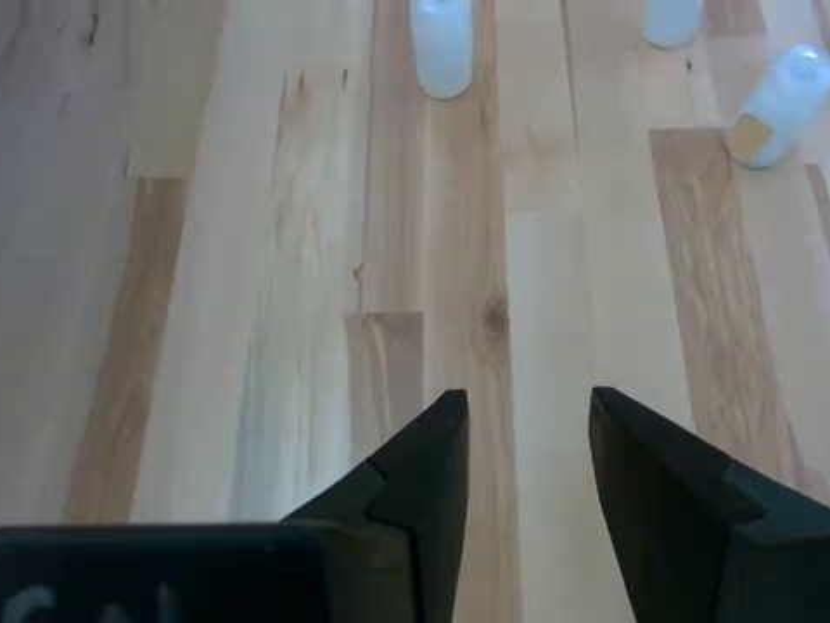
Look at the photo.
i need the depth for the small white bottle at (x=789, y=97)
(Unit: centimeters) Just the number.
27.8
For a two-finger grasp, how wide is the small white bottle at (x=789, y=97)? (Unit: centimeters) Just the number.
3.2
